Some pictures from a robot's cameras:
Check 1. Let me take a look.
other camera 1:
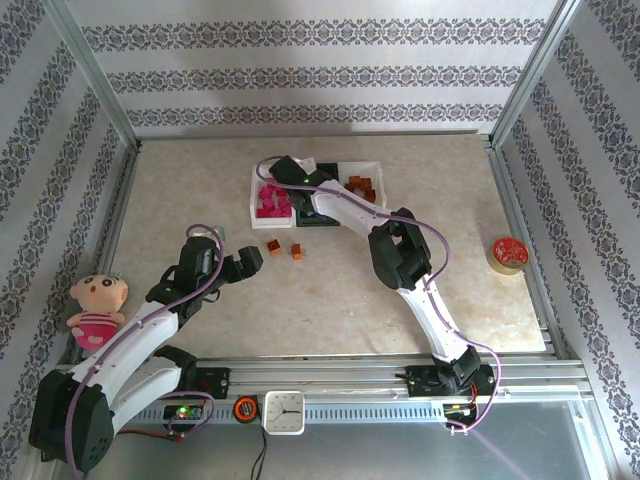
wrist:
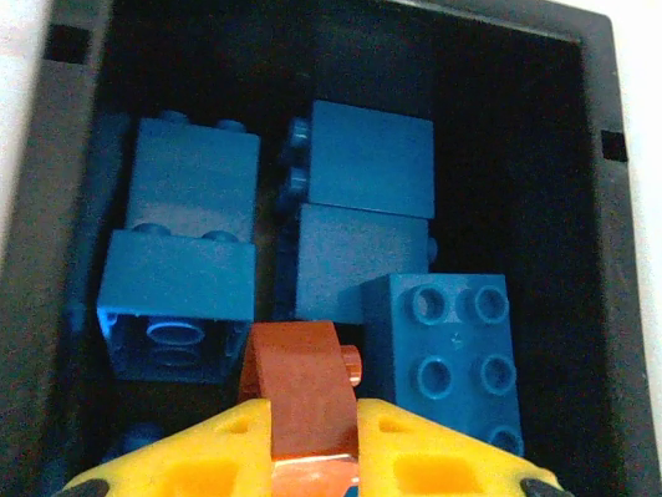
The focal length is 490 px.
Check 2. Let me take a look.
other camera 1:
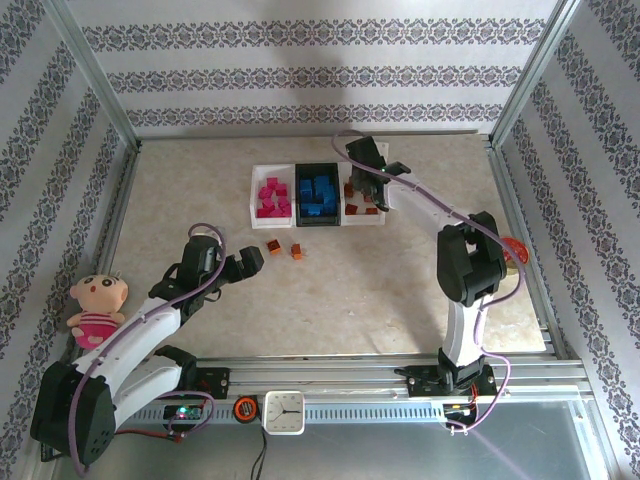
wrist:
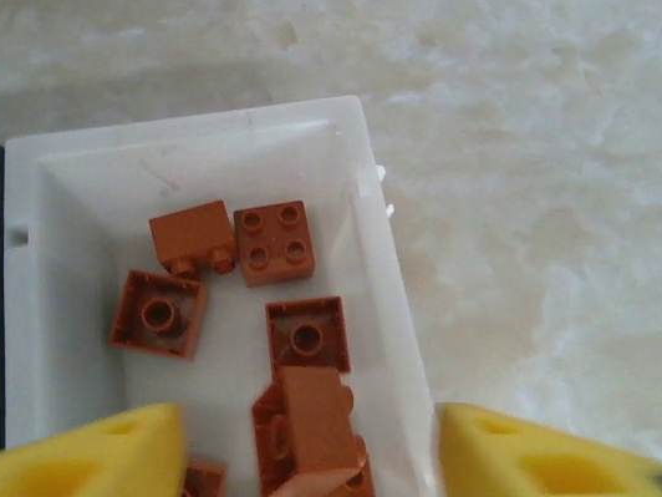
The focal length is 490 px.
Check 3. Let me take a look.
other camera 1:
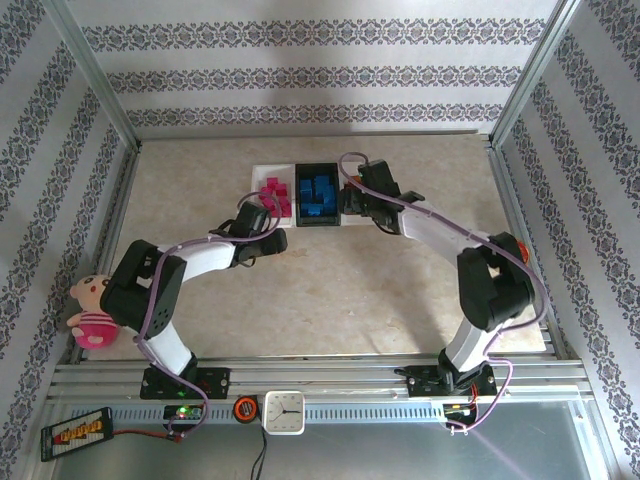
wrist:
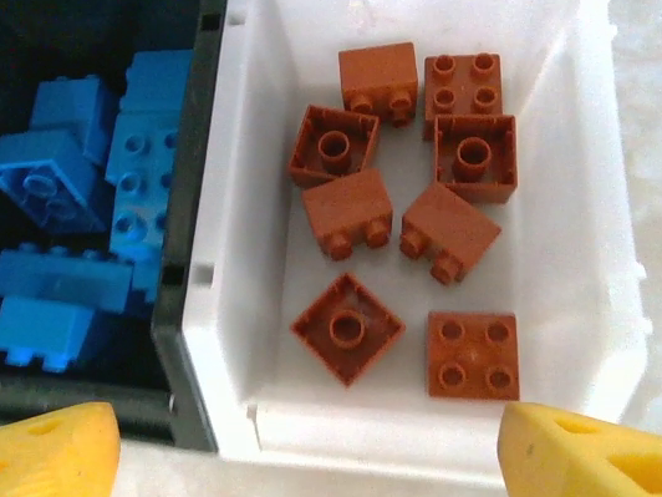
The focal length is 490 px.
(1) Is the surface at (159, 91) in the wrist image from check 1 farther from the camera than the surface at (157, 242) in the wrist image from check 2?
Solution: no
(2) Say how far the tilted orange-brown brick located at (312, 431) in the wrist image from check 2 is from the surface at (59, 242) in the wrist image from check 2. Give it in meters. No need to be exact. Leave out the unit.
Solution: 0.11
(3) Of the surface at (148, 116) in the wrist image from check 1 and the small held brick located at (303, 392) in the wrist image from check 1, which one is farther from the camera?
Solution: surface at (148, 116) in the wrist image from check 1
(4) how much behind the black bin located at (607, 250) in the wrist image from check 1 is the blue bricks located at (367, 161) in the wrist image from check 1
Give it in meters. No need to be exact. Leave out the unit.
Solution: 0.04
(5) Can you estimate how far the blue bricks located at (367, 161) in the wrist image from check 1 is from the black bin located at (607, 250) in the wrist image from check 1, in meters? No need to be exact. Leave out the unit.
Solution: 0.06
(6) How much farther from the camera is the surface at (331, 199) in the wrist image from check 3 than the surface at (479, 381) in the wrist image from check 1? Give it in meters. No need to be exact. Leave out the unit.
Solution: 0.07
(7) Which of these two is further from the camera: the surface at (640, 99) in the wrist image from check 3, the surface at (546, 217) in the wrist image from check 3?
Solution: surface at (640, 99) in the wrist image from check 3
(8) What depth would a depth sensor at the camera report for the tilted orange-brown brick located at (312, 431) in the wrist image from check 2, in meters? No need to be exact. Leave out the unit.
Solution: 0.11
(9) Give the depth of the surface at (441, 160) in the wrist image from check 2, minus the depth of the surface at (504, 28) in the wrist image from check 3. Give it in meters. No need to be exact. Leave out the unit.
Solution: 0.06
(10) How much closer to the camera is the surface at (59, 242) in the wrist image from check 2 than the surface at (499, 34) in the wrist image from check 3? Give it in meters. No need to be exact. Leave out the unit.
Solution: 0.04
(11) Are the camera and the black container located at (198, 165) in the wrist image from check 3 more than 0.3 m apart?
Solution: no
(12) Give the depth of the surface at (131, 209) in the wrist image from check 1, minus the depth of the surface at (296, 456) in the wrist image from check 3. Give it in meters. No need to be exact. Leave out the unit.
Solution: -0.05
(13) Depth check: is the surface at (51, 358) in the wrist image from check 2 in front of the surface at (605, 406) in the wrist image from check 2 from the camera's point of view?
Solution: yes
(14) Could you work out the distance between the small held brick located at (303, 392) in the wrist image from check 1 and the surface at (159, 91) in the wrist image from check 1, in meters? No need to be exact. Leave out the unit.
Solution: 0.09
